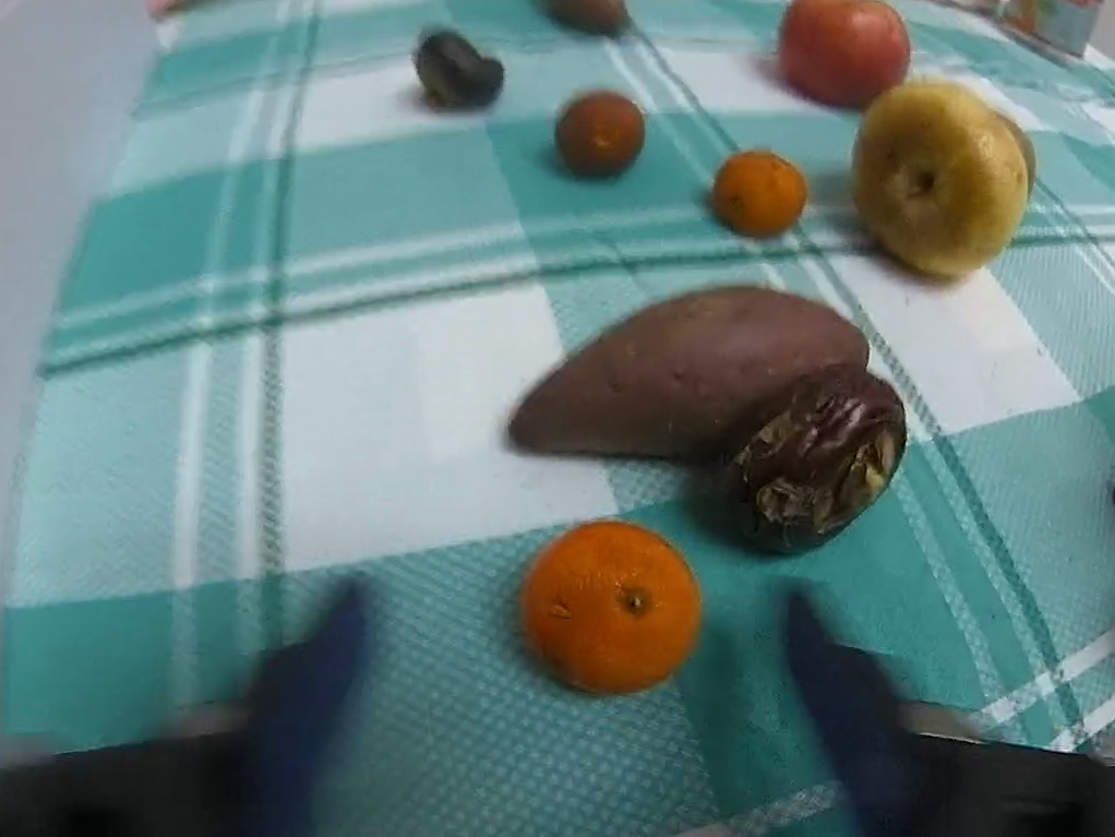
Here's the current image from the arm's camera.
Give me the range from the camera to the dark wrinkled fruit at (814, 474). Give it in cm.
Approx. 12.6 cm.
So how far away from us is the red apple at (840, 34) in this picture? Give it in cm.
Approx. 25.8 cm.
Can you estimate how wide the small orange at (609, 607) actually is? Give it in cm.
Approx. 3.4 cm.
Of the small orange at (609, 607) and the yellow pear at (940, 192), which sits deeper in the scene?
The yellow pear.
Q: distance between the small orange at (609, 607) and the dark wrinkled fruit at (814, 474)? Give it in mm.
Approx. 48 mm.
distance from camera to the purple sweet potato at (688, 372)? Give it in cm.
Approx. 14.1 cm.
